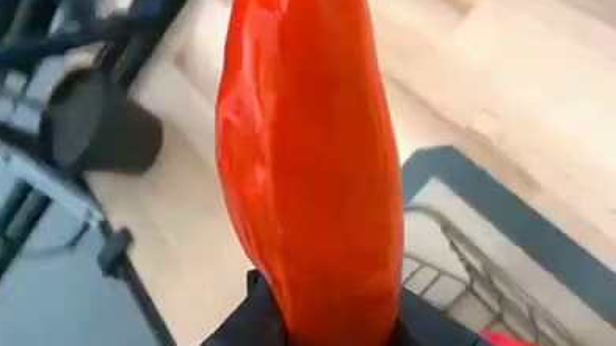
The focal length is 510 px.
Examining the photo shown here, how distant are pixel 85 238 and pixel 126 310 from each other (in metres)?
0.133

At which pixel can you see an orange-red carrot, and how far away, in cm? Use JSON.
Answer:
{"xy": [314, 124], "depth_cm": 7.3}

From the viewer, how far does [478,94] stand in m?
0.401

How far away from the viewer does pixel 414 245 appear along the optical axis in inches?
15.55

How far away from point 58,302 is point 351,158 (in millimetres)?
2191

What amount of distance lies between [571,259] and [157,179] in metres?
0.428

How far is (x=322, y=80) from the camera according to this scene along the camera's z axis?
0.236 ft

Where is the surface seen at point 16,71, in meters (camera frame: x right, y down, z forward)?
(-0.331, -0.115, 0.568)

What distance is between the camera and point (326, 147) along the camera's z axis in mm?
74

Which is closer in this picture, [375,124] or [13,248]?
[375,124]

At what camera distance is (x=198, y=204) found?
0.534m

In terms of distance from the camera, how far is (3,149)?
0.598 m

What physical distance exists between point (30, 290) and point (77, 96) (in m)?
1.894

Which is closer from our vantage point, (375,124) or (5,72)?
(375,124)

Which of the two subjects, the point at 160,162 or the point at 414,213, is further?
the point at 160,162

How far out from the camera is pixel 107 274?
0.585m

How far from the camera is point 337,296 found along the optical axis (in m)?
0.082

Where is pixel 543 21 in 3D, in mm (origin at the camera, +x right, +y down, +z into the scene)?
(174, -112, 391)
